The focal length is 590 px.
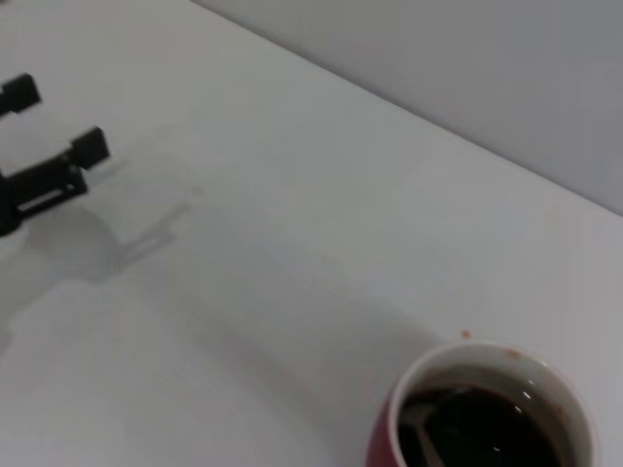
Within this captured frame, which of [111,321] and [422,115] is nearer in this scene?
[111,321]

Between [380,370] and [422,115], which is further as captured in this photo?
[422,115]

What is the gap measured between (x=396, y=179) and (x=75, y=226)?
0.228 m

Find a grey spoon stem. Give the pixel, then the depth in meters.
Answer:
(416, 428), 0.274 meters

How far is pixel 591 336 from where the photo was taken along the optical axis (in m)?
0.349

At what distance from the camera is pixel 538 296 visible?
0.367 m

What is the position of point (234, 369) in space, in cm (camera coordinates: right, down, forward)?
(-4.8, 7.7, 33.8)

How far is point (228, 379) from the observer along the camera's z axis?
0.334 metres

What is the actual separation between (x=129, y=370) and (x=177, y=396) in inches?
1.33

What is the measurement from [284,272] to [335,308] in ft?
0.139

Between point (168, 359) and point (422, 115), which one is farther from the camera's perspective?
point (422, 115)

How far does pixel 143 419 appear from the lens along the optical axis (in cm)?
32.0

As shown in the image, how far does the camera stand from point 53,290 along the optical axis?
0.374m

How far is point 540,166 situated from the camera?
42.5 centimetres

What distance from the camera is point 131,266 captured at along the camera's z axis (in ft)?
1.264

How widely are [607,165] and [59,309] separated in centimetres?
35.9

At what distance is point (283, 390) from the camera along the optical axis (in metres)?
0.329

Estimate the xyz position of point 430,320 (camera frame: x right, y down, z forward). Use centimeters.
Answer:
(6.8, 5.2, 35.6)
